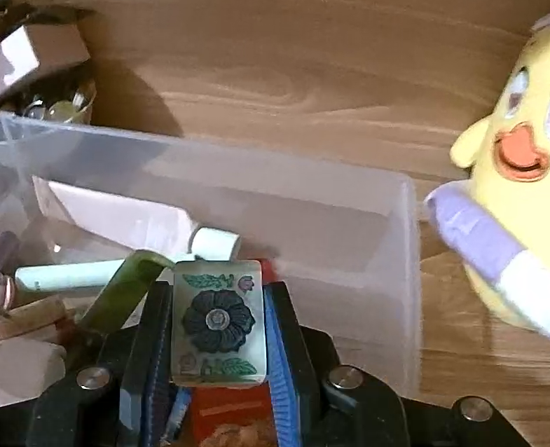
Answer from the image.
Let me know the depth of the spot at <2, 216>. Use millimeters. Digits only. 246
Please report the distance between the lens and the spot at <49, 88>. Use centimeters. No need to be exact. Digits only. 29
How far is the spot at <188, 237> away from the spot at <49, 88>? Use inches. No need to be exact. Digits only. 7
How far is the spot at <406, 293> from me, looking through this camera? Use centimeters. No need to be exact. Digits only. 16
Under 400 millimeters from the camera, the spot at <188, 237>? yes
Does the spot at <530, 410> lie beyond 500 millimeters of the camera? no
